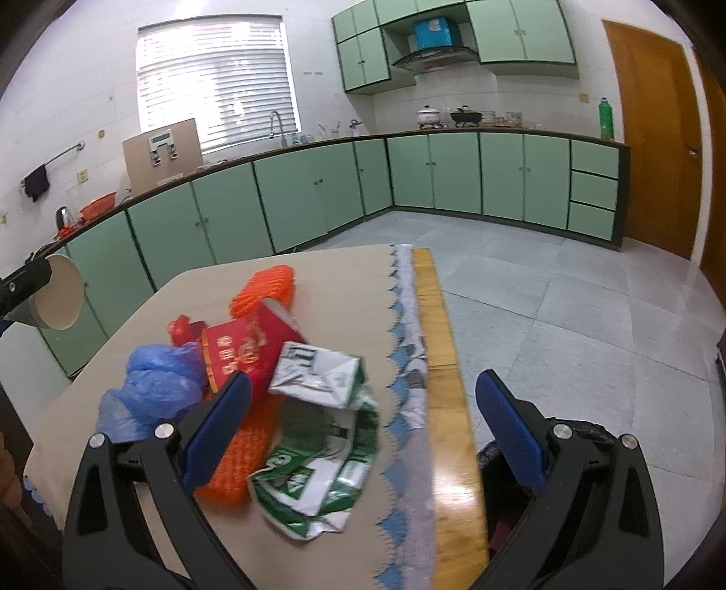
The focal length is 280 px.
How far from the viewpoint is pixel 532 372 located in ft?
2.52

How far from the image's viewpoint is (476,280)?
4.312 ft

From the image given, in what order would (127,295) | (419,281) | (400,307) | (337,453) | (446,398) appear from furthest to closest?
(127,295) > (419,281) > (400,307) > (446,398) > (337,453)

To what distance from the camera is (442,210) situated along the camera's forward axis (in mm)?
2337

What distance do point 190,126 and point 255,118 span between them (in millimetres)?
744

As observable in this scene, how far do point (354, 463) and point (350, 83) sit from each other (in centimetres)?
322.0

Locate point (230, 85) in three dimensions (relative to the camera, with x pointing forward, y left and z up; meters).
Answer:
(1.631, 1.133, 1.777)

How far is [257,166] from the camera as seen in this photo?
5.277 feet

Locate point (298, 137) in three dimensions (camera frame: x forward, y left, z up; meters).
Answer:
(2.251, 0.616, 1.490)

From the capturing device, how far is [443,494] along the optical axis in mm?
141

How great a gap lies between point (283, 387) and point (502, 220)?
7.364ft

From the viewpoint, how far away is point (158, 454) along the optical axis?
50mm

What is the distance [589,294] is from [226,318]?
4.881 ft

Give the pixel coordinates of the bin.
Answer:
(585, 436)

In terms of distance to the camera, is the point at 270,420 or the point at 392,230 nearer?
the point at 270,420

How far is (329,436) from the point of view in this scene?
0.573ft

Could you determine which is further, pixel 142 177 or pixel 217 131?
pixel 217 131

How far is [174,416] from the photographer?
5.26 inches
